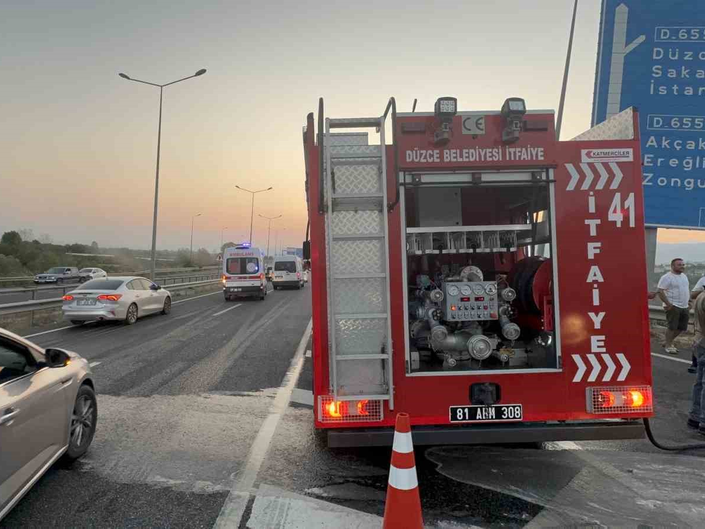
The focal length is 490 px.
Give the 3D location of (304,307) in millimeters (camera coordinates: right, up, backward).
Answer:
(-1886, -1655, -19012)

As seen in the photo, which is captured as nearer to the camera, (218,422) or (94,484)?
(94,484)

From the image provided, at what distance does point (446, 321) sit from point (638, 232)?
157 centimetres

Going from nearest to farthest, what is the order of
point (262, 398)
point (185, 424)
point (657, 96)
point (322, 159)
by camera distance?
point (322, 159) → point (185, 424) → point (262, 398) → point (657, 96)

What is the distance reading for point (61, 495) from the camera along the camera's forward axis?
3412mm

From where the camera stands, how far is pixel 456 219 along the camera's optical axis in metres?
4.73

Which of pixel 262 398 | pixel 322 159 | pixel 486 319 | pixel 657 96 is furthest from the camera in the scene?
pixel 657 96

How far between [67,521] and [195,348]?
6.69m

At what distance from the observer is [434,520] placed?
3225 millimetres

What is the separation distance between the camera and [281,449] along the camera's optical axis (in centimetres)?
446

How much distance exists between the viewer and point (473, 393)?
368 centimetres

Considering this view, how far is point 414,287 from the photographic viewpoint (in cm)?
488

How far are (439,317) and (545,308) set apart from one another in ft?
2.73

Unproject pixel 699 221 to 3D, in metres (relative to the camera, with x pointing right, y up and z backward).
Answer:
(6.94, 0.86, -10.33)

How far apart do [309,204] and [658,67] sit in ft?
32.7

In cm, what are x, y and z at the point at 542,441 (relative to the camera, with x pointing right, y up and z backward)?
(143, -134, -383)

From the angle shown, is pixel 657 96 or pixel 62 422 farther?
pixel 657 96

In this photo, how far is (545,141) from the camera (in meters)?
3.77

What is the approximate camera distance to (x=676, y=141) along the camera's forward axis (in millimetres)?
10251

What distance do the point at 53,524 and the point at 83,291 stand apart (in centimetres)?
1117

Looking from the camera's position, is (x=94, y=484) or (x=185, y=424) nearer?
(x=94, y=484)

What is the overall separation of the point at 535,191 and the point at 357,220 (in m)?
1.85

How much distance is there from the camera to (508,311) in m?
4.23
